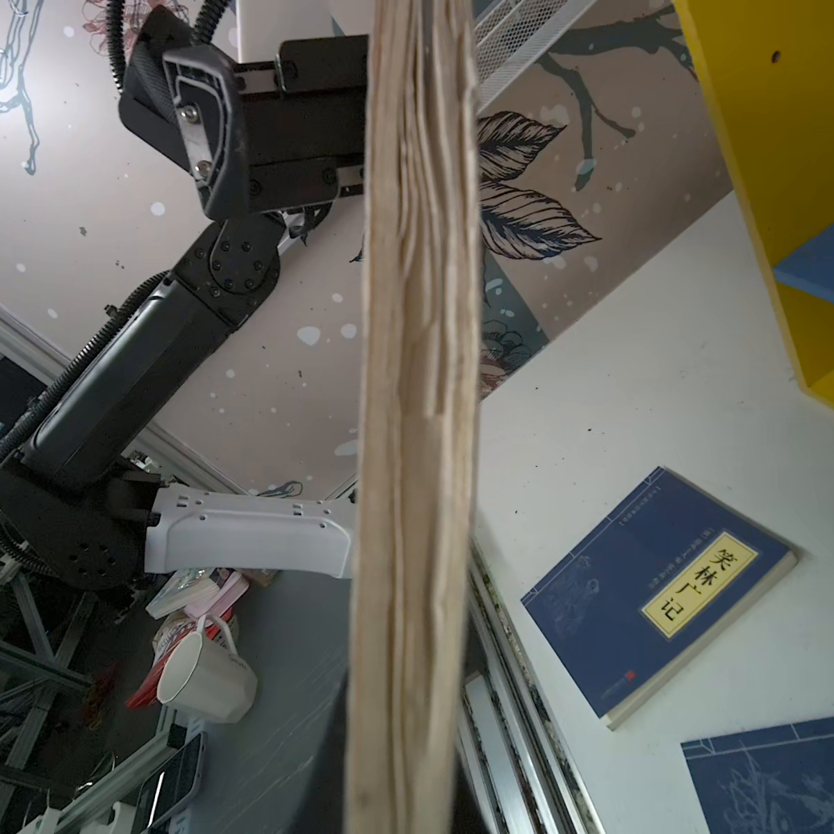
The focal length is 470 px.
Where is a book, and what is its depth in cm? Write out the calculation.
Location: (673, 566)
Edge pixels: (565, 667), (731, 511)
Span in the image = √((731 - 565)² + (667 - 511)²) = 228 px
Physical span ≈ 18.5 cm
Distance from the camera = focal length × physical span / span in the image = 470 × 18.5 / 228 = 38.1 cm
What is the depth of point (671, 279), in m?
0.618
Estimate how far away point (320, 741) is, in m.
0.533
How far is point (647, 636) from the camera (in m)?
0.375
